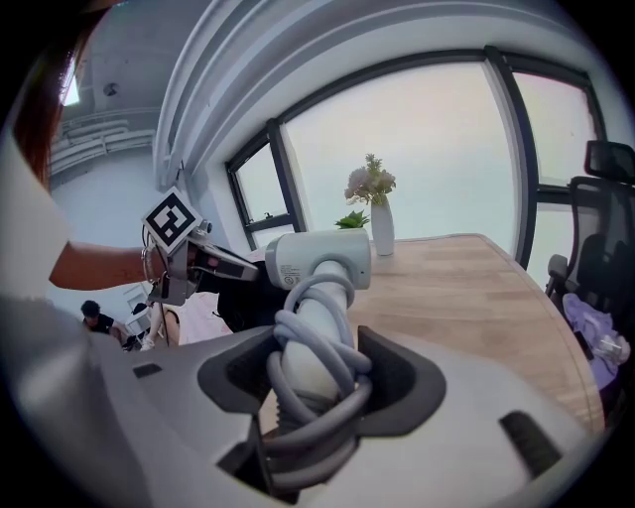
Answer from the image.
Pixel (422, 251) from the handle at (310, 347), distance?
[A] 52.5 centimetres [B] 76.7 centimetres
A
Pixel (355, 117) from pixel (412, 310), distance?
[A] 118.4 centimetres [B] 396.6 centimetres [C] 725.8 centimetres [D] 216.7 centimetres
A
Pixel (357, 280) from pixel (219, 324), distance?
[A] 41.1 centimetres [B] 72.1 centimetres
A
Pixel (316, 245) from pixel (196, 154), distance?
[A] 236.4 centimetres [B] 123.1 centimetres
A
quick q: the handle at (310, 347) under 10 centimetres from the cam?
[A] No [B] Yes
B
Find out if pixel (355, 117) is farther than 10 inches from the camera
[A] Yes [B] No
A
